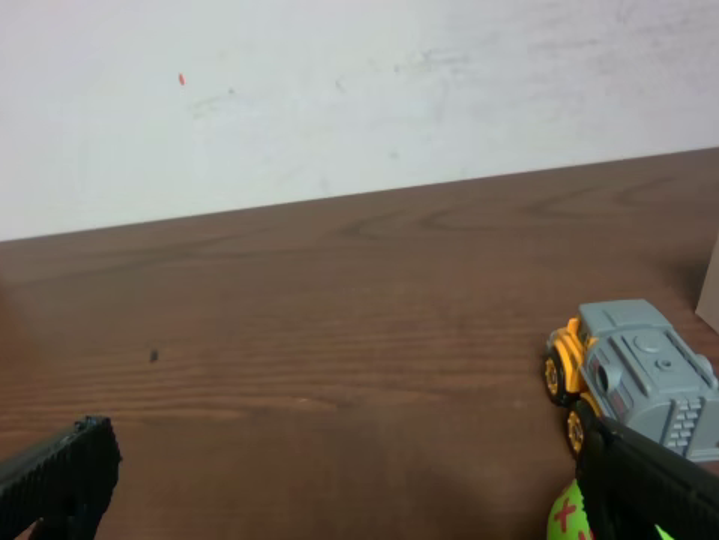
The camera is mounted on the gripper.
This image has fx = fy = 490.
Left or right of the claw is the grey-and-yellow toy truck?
Right
